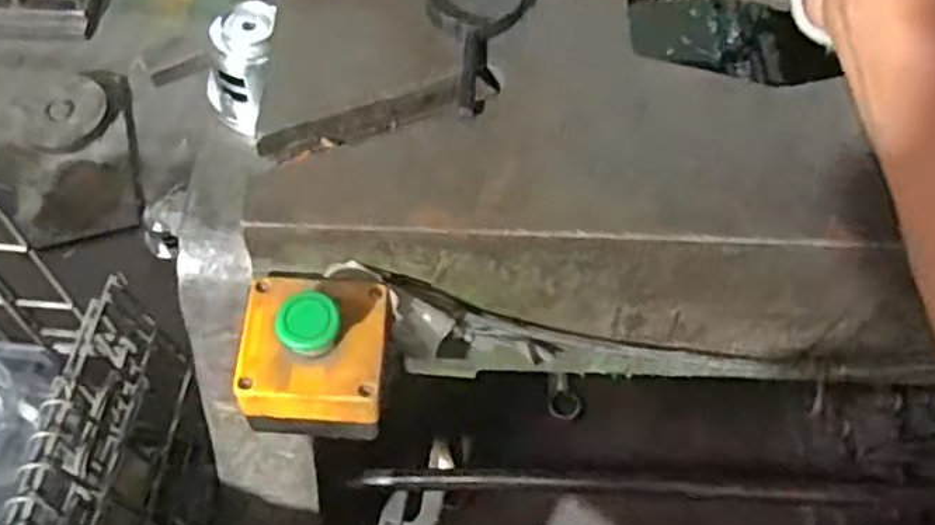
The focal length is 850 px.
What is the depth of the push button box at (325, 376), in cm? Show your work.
Edge pixels: (314, 277), (315, 436)
Actual size ≈ 8.9 cm
Size in pixels = √((315 − 314)² + (436 − 277)²) = 159 px
Distance from the camera = focal length × actual size / size in pixels = 850 × 8.9 / 159 = 47.6 cm
